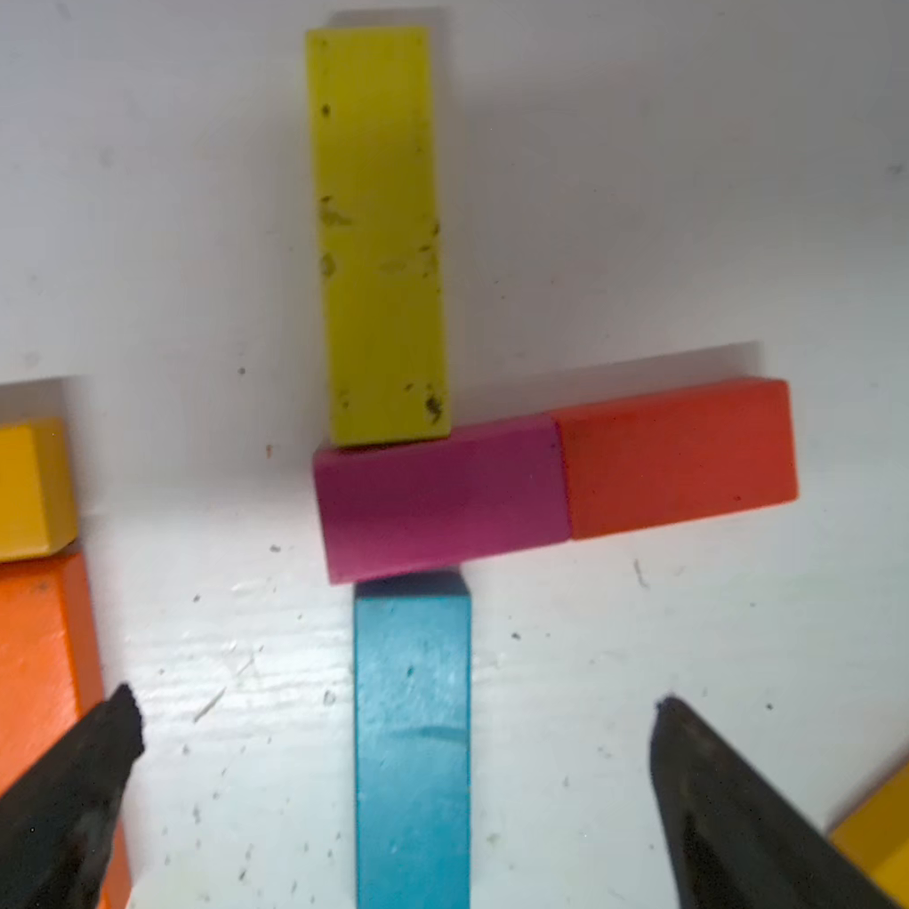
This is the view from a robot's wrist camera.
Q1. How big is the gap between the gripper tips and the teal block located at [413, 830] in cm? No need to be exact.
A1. Approximately 7 centimetres.

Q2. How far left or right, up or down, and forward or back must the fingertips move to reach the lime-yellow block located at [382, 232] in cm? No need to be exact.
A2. Right by 0 centimetres; up by 6 centimetres; forward by 7 centimetres.

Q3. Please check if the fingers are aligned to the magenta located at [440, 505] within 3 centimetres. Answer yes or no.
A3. Yes.

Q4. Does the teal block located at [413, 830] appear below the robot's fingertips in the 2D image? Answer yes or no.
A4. Yes.

